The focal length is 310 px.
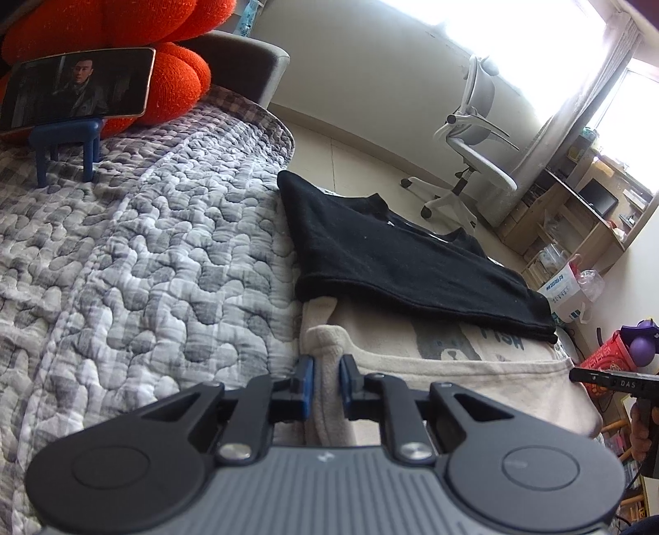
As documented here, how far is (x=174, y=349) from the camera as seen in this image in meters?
0.14

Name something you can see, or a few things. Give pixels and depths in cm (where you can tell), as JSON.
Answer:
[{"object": "folded black garment", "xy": [391, 264], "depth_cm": 27.3}, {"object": "beige sweatshirt", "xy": [453, 370], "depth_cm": 20.0}, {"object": "grey quilt", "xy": [143, 268], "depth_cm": 17.0}, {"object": "blue stand", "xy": [67, 131]}]

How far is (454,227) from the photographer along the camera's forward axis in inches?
67.66

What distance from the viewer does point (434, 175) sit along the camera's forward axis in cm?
213.6

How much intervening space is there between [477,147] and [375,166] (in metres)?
0.80

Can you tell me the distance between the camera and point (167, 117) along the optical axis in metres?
0.32

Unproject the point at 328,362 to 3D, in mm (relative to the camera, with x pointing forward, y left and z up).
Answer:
(146, -2, -35)

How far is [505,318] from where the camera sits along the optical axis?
0.29m

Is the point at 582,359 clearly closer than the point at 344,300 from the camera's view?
No

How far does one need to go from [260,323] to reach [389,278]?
12.2 centimetres

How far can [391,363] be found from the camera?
176 mm

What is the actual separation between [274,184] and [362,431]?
9.57 inches

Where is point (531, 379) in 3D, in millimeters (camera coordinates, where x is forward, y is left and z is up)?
(253, -212, -91)

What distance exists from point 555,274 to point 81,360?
2.13 m

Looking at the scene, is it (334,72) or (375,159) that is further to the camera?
(375,159)

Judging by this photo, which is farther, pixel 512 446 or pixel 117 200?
pixel 117 200

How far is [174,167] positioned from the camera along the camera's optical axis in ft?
0.82

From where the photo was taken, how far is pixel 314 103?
1773 millimetres
